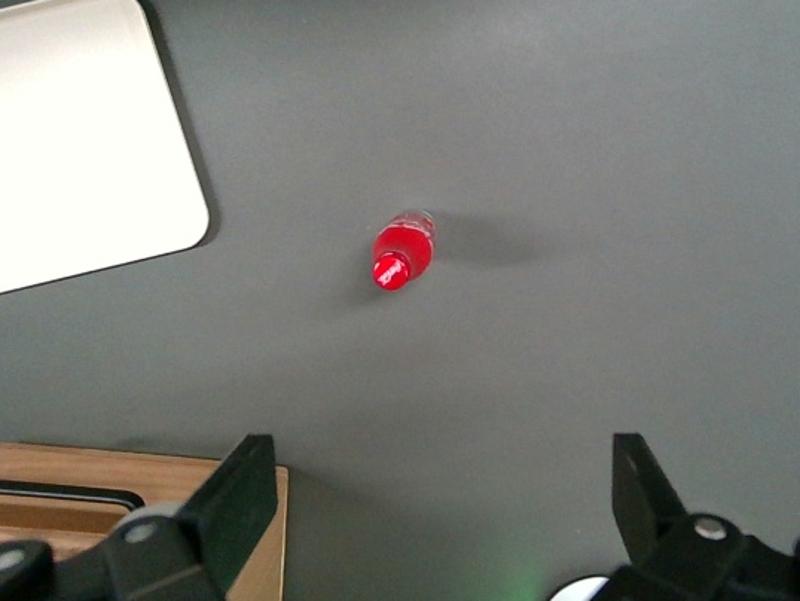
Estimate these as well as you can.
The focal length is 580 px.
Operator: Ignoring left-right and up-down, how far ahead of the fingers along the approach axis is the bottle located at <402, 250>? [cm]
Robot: That'd be 31.8 cm.
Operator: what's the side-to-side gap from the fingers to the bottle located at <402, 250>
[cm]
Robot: 5.0 cm left, more or less.
